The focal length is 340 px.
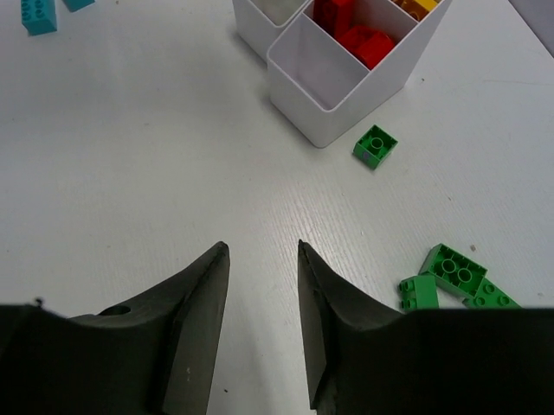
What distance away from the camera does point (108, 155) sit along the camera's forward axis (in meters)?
0.376

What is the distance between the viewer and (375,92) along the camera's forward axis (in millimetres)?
343

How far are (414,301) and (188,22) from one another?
1.397ft

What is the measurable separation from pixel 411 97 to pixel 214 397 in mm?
382

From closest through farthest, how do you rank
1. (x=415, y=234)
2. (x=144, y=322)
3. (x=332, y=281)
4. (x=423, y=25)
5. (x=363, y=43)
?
(x=144, y=322), (x=332, y=281), (x=423, y=25), (x=363, y=43), (x=415, y=234)

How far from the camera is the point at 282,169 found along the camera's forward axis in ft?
1.212

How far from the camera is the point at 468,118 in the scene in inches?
15.28

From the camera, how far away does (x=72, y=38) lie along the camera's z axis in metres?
0.431

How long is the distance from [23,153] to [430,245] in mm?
454

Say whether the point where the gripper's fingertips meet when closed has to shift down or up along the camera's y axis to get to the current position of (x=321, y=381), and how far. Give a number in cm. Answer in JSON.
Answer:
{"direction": "down", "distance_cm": 2.0}

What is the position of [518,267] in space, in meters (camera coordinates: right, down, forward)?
(0.239, 0.055, 0.333)

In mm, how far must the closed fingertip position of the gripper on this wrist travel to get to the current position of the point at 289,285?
189

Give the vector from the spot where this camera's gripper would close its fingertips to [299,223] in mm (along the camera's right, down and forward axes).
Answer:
(30, -5, 200)

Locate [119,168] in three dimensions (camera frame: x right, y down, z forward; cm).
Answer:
(-17.3, -4.9, 37.1)

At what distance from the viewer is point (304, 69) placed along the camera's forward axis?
0.379 m

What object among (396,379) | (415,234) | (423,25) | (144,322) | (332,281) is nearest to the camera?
(396,379)

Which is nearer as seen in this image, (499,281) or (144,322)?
(144,322)

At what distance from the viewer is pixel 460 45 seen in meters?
0.422

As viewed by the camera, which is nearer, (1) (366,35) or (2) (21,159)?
(1) (366,35)

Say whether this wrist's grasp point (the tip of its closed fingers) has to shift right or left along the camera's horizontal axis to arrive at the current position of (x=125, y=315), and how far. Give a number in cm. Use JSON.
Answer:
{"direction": "left", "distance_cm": 2.6}

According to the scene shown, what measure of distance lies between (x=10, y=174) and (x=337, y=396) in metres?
0.436

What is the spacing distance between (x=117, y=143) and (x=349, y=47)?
0.268 meters

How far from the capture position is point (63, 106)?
1.305ft

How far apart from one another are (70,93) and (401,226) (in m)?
0.411

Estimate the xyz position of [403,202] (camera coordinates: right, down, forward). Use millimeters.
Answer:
(133, -10, 356)

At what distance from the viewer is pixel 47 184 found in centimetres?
36.6

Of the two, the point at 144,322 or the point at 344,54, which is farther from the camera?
the point at 344,54
